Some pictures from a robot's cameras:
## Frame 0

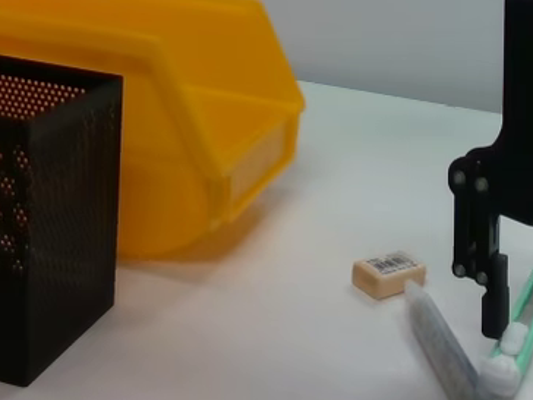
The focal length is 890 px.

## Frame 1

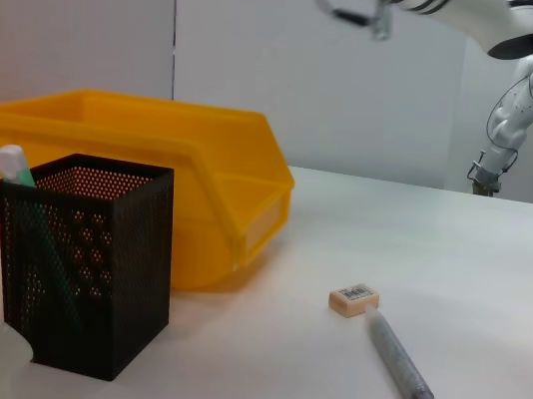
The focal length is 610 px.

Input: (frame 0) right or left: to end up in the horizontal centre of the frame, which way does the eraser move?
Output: left
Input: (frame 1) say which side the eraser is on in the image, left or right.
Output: right
